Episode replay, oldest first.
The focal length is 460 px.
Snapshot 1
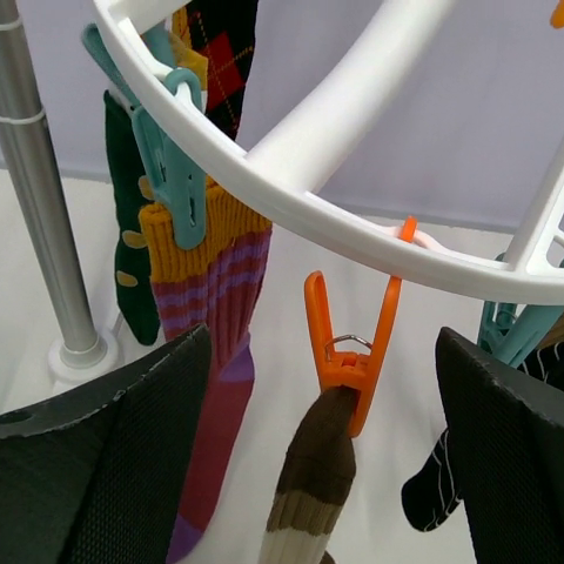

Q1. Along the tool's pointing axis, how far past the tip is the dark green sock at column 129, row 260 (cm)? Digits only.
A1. 13.6

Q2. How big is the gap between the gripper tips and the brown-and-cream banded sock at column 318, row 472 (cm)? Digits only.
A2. 4.1

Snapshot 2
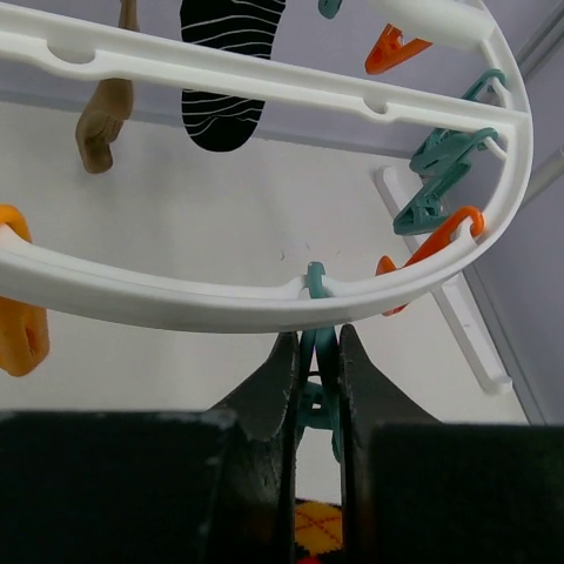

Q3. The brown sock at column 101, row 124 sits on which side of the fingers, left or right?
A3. left

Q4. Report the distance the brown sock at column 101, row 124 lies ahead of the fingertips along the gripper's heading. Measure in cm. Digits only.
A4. 29.2

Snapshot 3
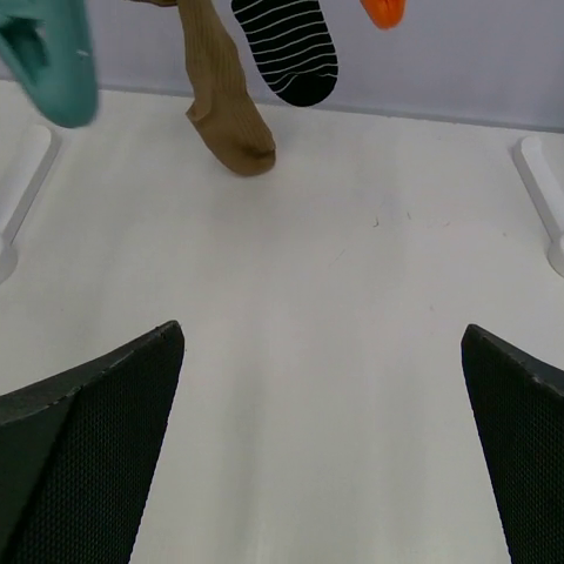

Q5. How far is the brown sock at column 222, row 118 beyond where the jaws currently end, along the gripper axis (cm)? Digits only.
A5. 34.3

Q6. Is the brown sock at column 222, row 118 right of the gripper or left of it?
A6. left

